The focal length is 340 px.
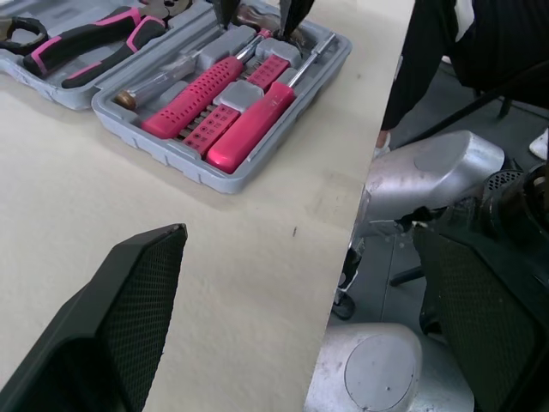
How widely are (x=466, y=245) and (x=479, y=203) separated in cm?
21.9

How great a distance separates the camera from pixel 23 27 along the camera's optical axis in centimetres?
25.9

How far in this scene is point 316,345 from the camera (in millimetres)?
173

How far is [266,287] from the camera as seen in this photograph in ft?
0.611

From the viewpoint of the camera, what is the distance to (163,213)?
0.658 ft

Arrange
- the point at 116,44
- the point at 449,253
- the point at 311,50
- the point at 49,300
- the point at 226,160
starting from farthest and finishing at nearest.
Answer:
the point at 311,50 → the point at 116,44 → the point at 226,160 → the point at 49,300 → the point at 449,253

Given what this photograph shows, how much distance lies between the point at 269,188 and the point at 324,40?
6.58 inches

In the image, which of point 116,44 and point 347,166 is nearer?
point 347,166

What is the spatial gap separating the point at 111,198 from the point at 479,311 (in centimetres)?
19.6

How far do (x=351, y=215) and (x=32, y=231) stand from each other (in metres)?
0.190

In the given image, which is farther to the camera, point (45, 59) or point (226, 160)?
point (45, 59)

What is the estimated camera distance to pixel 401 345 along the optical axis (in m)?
0.246

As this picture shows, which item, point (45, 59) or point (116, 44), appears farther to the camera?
point (116, 44)

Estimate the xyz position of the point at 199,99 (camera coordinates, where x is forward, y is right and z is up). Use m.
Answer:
(0.237, -0.054, 0.077)

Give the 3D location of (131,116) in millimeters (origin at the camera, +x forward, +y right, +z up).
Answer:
(215, -93, 59)

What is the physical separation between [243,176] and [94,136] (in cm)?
11.1

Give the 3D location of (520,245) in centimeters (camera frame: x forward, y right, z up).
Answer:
(22.8, 16.8, -2.5)

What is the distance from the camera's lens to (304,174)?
235mm

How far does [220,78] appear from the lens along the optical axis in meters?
0.252

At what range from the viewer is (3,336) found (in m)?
0.156

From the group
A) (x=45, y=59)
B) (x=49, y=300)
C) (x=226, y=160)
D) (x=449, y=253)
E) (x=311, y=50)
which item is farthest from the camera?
(x=311, y=50)

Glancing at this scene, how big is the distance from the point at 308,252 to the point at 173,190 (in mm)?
92

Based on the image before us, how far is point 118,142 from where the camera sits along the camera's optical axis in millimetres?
226
